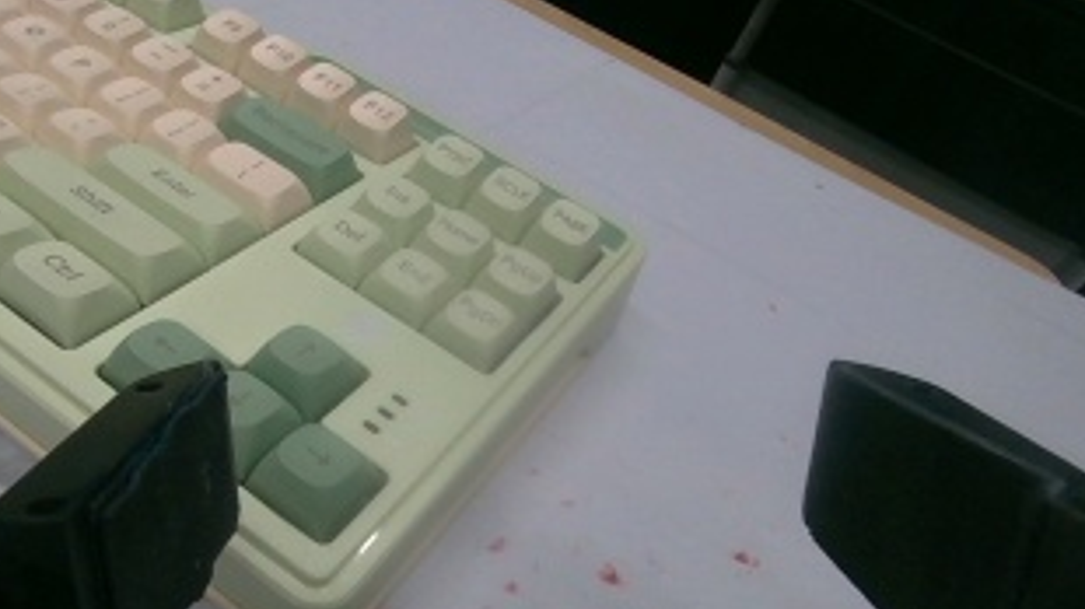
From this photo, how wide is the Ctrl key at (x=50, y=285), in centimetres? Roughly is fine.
2 centimetres.
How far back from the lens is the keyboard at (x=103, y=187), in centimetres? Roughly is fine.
17 centimetres.
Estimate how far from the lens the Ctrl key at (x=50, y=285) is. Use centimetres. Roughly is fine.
15 centimetres.
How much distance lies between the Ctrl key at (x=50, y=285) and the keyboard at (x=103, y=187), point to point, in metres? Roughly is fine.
0.04 metres.
